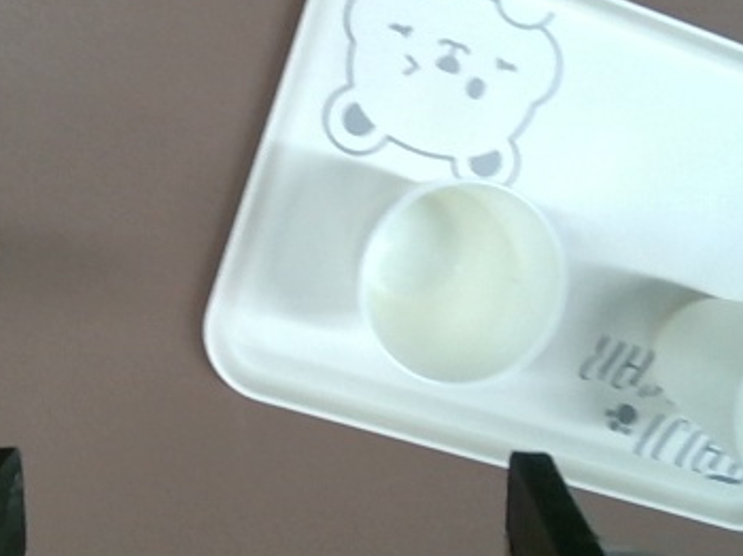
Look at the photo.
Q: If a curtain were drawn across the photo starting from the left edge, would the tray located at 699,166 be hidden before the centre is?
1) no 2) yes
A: 1
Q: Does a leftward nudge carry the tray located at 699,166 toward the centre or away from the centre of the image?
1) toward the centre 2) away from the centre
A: 1
